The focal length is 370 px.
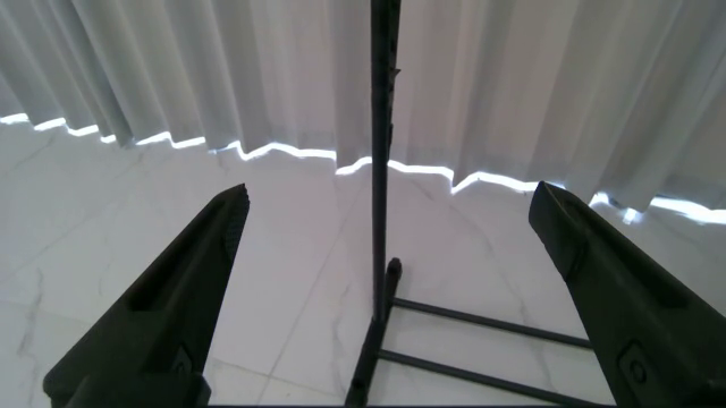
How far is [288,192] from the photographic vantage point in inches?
49.39

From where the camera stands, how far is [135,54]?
1.303 metres

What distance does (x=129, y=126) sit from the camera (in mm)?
1472

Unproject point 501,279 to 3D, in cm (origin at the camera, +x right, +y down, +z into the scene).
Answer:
(36.6, 19.6, 96.6)

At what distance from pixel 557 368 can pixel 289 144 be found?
1.123 m

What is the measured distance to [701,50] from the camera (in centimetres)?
89.2

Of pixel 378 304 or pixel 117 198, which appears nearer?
pixel 378 304

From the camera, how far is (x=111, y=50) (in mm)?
1305

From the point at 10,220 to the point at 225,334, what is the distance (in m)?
0.892

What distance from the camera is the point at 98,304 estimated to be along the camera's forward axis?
2.987 feet

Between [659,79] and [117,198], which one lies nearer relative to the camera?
[659,79]

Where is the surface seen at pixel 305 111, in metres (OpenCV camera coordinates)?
(-0.204, -0.337, 1.329)

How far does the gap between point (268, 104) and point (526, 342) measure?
3.695ft

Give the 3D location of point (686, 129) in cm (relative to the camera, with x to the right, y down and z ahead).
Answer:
(85.8, -19.9, 96.9)

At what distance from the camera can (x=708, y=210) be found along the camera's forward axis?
1.137 meters

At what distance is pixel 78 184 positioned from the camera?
1.302 m

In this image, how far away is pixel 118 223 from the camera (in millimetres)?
1140

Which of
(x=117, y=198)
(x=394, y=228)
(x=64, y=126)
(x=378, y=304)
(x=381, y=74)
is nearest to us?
(x=381, y=74)

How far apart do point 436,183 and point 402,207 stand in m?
0.182

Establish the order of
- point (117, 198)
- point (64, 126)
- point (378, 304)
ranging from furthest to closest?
point (64, 126) → point (117, 198) → point (378, 304)

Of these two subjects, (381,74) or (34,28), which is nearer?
(381,74)

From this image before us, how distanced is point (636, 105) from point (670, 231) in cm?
40.6

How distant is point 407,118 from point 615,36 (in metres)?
0.595
